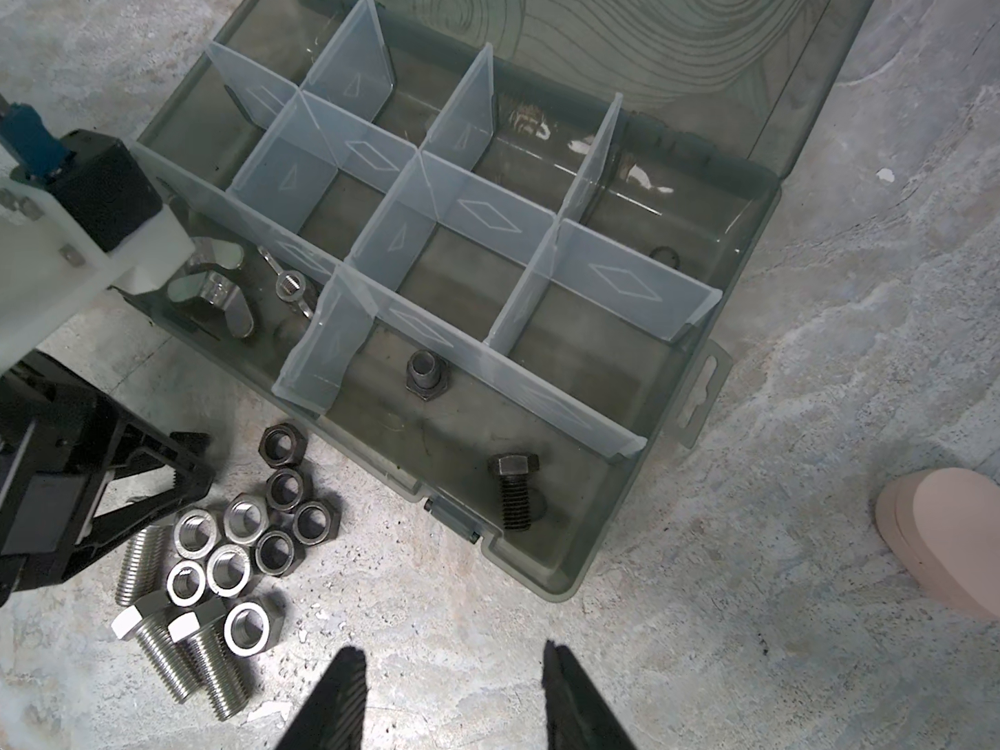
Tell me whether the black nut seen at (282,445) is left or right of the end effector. The answer is left.
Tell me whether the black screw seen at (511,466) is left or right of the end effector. The answer is right.
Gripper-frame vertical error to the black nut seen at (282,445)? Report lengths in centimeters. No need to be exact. You'd move 4cm down.
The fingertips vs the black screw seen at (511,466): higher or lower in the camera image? The fingertips are lower in the camera image.
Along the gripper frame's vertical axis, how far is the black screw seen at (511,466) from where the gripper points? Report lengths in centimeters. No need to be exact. It's 3cm down in the gripper's frame.
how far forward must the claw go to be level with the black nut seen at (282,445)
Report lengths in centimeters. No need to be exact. It's 16cm.
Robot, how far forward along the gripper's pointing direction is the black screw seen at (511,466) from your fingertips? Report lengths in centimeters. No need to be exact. About 12cm along the axis.
